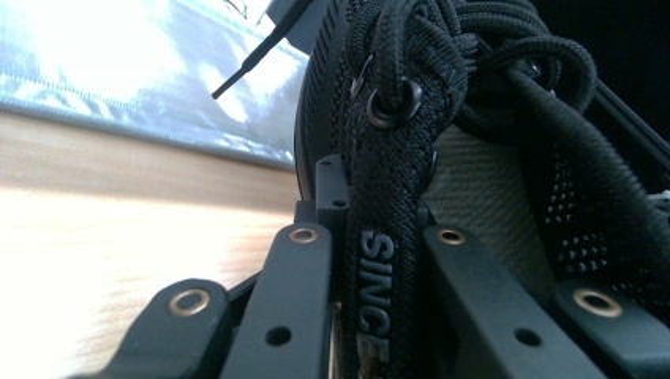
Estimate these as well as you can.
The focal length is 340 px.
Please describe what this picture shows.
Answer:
A dark robotic gripper holds a black textile strip embossed with the letters "SINCE" on what appears to be a black laced shoe, above a light wood-toned surface with a shiny silvery material in the background.
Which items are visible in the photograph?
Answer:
Visible are a dark gripper, what appears to be a black shoe with laces, a light wood-toned surface and a shiny silvery material.
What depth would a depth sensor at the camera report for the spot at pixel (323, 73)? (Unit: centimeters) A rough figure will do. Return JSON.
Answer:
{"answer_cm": 12}
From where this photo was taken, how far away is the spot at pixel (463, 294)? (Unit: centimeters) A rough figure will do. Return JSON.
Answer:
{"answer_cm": 6}
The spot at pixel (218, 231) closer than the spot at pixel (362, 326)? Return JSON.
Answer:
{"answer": false}
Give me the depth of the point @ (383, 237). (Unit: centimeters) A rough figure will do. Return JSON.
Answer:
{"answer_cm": 8}
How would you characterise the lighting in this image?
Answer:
The lighting is uneven, with bright glare on the left and deep shadow on the right.
